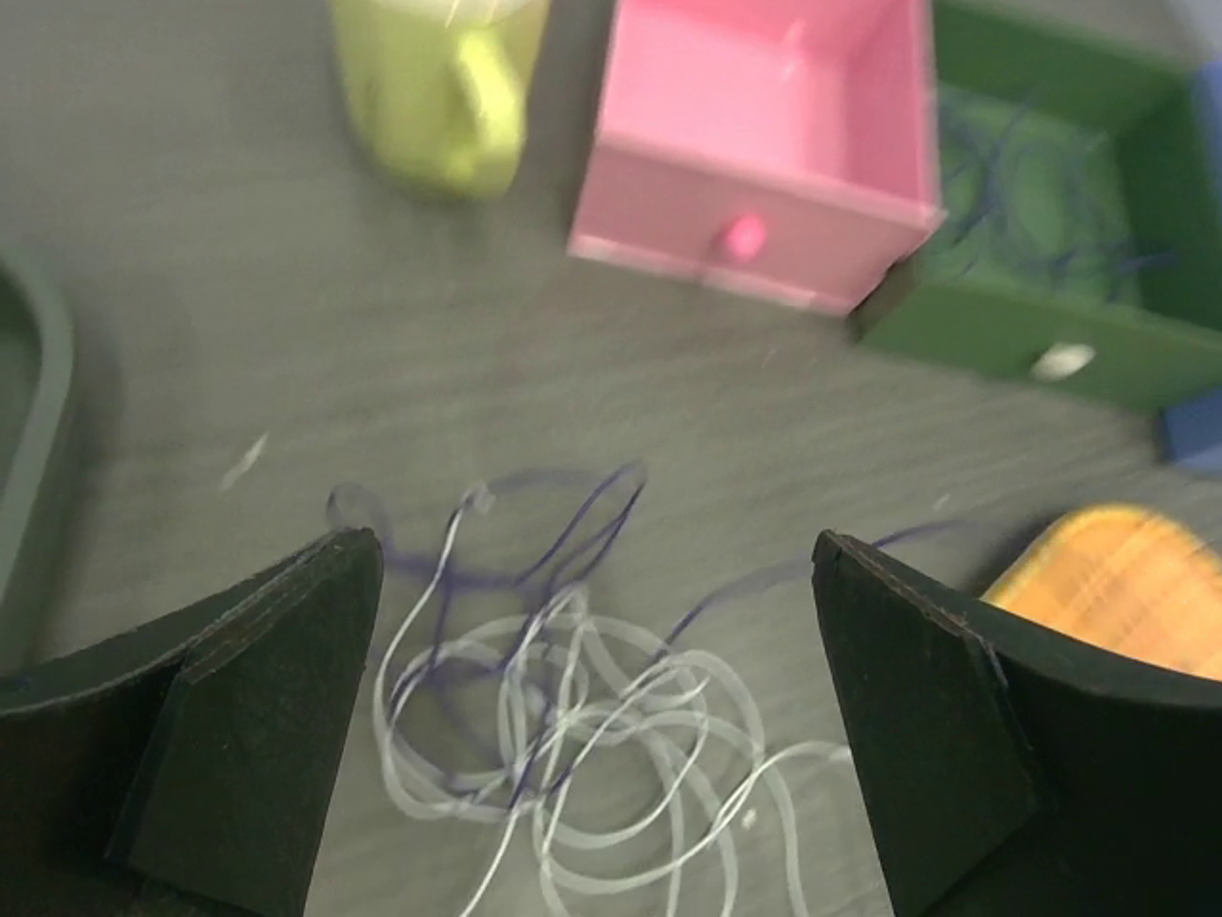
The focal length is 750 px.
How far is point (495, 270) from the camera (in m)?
0.344
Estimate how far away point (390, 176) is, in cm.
34.8
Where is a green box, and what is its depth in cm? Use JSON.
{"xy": [1054, 85], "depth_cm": 43.8}
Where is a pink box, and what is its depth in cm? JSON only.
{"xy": [757, 191], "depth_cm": 31.0}
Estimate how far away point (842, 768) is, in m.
0.302
